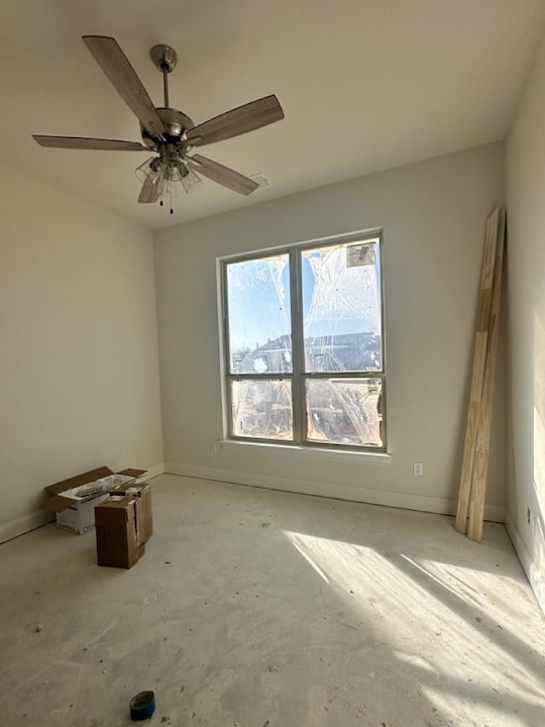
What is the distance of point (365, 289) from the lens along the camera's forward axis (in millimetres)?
3272

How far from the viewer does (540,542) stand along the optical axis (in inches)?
74.6

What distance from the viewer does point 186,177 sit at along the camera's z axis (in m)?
2.05

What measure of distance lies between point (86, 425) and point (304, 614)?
258cm

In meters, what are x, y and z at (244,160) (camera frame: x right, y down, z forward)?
(-0.22, -1.58, 2.82)

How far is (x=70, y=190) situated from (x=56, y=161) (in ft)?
1.75

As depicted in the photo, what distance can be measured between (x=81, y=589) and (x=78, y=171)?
10.0ft

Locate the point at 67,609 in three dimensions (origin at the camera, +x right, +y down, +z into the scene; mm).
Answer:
(-1142, 1367, 1873)

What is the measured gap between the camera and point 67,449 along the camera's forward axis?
123 inches

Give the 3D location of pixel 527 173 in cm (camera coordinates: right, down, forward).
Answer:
(149, -111, 217)

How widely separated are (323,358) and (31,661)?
2882 mm

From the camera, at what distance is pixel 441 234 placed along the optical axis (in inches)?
116

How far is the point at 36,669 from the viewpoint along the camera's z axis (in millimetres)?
1492

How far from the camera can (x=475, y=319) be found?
9.30ft

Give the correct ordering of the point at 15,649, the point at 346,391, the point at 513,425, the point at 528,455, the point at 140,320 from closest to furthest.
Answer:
the point at 15,649 → the point at 528,455 → the point at 513,425 → the point at 346,391 → the point at 140,320

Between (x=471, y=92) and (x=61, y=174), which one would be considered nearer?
(x=471, y=92)

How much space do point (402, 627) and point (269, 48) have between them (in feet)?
9.80

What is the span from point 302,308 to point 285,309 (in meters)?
0.19

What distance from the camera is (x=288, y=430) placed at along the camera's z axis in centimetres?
367

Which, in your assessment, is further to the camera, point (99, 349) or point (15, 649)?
point (99, 349)

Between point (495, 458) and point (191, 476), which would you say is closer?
point (495, 458)

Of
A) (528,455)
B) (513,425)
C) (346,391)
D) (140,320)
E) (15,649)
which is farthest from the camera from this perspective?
(140,320)

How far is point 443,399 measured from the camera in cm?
295
